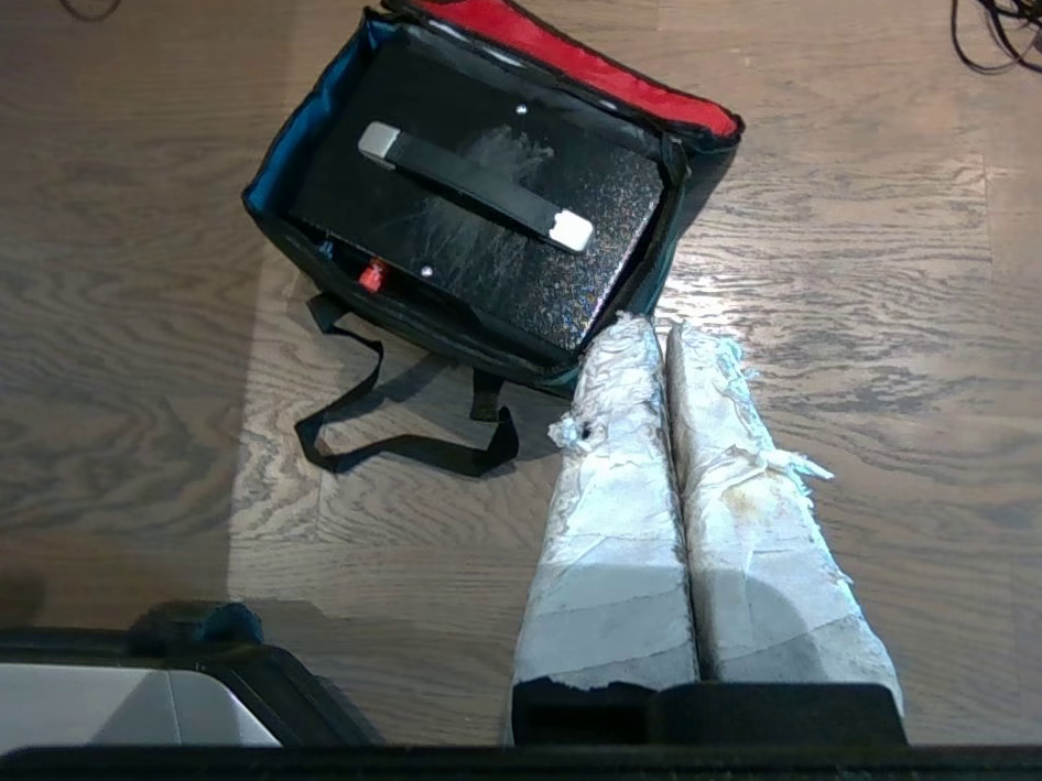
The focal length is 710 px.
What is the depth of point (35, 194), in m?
0.665
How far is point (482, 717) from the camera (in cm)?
57.2
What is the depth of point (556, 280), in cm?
49.8
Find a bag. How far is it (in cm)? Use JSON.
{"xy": [467, 30], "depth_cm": 53.3}
